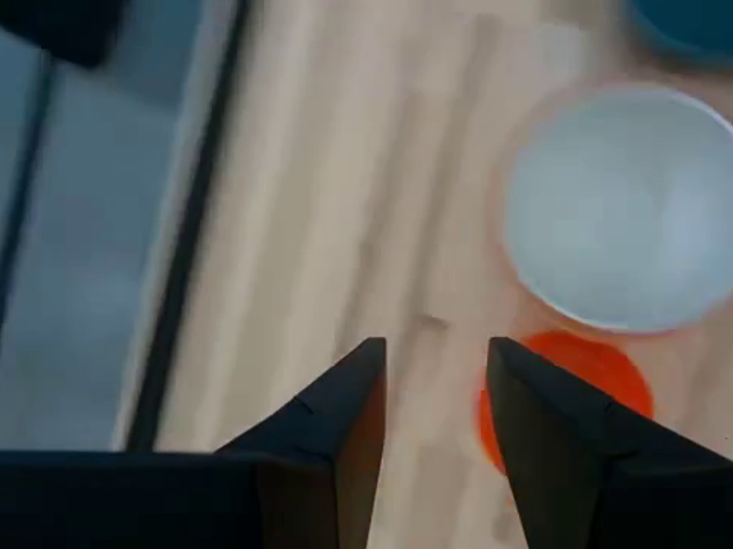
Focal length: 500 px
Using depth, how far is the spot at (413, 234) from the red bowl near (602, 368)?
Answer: It's about 17.0cm.
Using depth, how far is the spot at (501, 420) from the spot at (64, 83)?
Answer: It's about 168.0cm.
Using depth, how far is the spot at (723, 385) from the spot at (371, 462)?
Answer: It's about 35.0cm.
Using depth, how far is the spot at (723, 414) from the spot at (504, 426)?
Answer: It's about 33.4cm.
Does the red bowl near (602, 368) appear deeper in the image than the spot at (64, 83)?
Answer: no
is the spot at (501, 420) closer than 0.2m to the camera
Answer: yes
